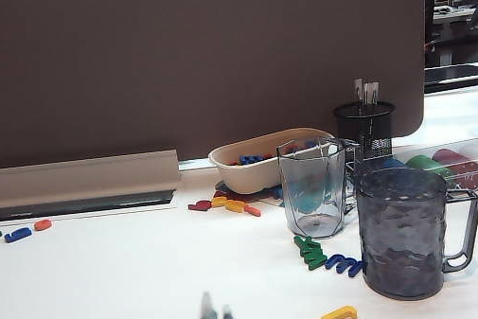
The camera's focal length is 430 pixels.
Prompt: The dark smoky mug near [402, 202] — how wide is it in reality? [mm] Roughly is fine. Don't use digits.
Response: One hundred five millimetres

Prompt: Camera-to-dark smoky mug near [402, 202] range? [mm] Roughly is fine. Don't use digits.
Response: Three hundred fifty-five millimetres

